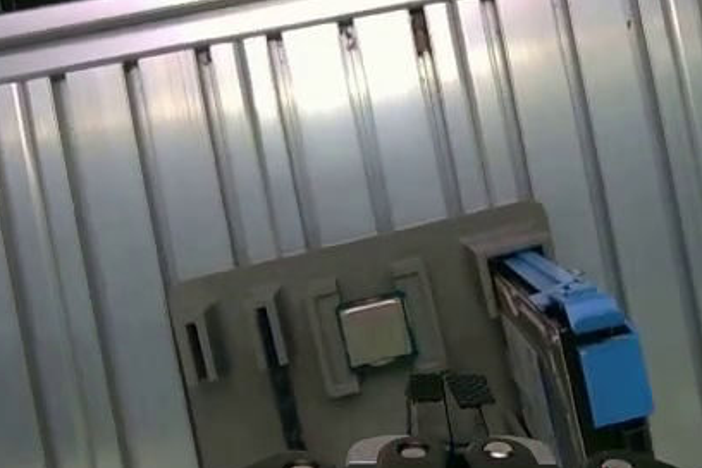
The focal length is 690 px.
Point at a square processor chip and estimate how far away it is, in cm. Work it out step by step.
Location: (372, 329)
Edges: (369, 301), (384, 366)
Size in pixels = sqrt((384 - 369)^2 + (366 - 301)^2) = 67 px
Real size: about 3.5 cm
Distance from the camera = focal length * real size / size in pixels = 690 * 3.5 / 67 = 36.0 cm
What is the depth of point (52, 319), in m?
0.367
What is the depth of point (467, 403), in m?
0.145
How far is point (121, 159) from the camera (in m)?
0.372
